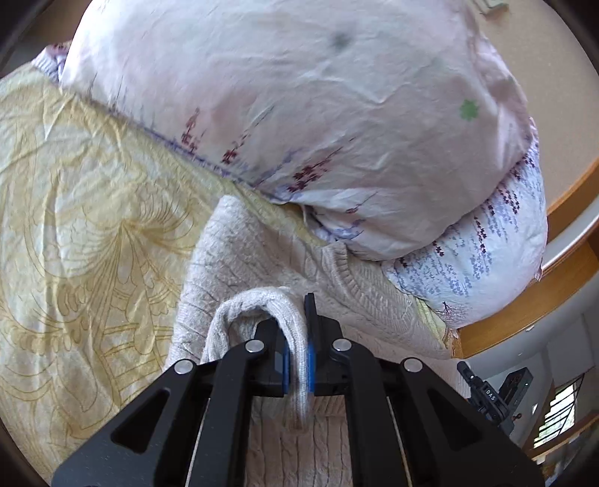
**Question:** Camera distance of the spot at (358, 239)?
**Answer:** Around 0.259 m.

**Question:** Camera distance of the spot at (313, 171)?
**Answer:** Around 0.184 m.

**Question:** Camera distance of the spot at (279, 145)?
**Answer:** Around 0.159 m.

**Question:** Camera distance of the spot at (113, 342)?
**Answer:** Around 0.080 m.

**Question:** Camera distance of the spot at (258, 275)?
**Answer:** Around 0.154 m.

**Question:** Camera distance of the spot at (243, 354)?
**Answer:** Around 0.072 m.

